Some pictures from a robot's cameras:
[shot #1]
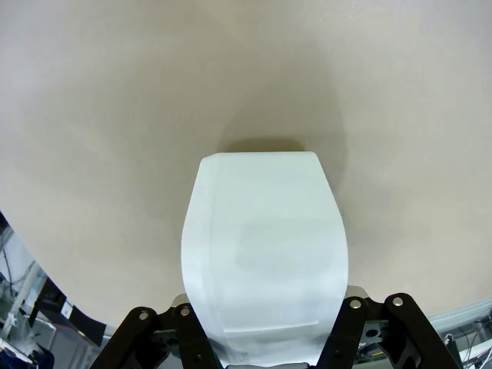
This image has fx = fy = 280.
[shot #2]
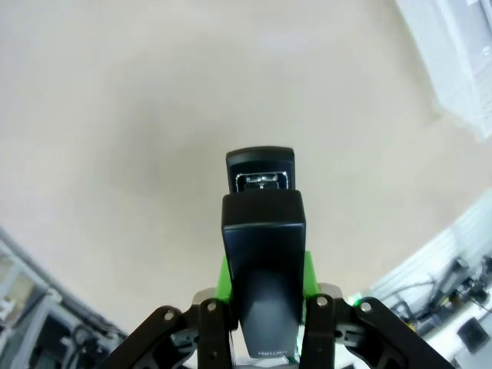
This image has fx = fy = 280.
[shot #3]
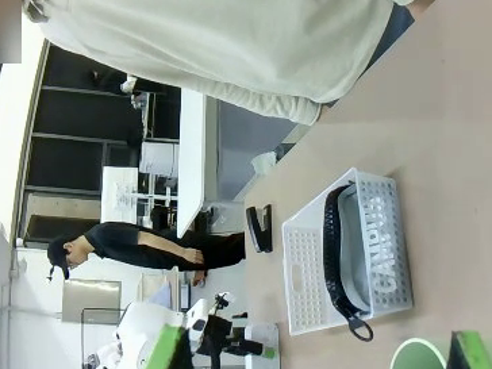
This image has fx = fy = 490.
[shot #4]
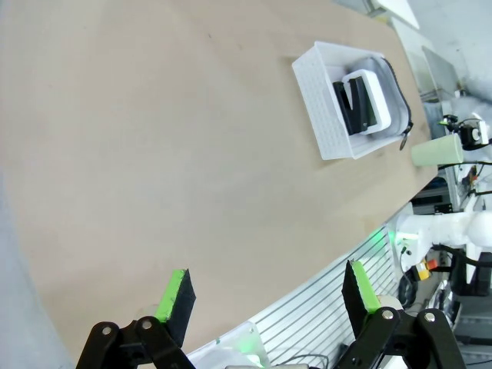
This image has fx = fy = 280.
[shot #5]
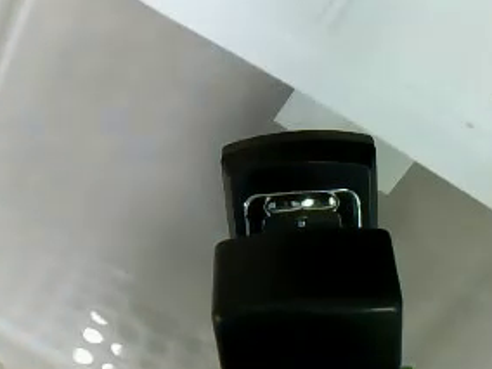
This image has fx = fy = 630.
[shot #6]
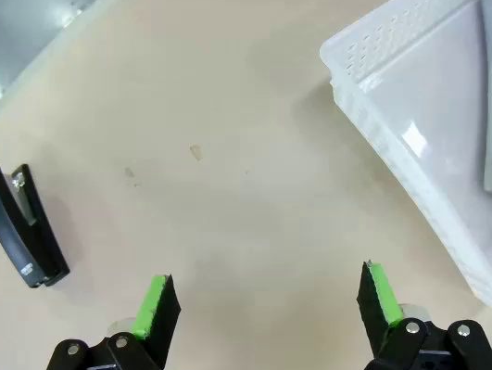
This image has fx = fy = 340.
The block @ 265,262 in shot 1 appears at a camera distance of 8.1 cm.
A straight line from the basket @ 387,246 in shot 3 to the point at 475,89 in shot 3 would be 24.0 cm long.
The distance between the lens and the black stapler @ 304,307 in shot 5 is 8.5 cm.
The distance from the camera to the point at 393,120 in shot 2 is 25.2 cm.
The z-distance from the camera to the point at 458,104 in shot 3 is 56.6 cm.
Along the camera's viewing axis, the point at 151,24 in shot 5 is 14.9 cm out.
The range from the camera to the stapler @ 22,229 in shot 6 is 24.4 cm.
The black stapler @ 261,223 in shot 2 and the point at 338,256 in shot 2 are 26.6 cm apart.
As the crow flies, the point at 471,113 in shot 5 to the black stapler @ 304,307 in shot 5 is 3.5 cm.
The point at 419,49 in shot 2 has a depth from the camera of 21.5 cm.
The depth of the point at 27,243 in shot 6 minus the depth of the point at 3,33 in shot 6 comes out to -71.0 cm.
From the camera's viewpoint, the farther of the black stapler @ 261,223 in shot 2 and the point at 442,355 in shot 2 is the point at 442,355 in shot 2.
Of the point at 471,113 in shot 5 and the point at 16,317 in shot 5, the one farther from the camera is the point at 16,317 in shot 5.
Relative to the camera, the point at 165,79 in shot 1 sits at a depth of 10.7 cm.
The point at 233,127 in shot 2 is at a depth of 23.8 cm.
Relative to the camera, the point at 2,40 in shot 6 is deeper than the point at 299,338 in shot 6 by 73.8 cm.
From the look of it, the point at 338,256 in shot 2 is 32.2 cm from the camera.
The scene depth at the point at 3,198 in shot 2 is 23.4 cm.
